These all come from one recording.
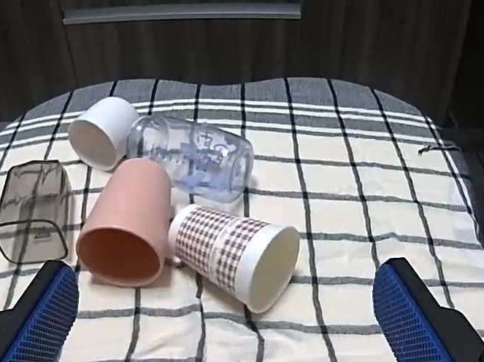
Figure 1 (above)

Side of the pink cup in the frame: left.
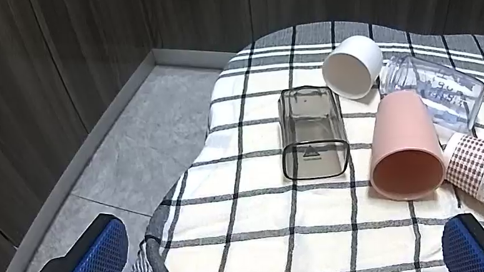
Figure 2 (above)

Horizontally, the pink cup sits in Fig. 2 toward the right.
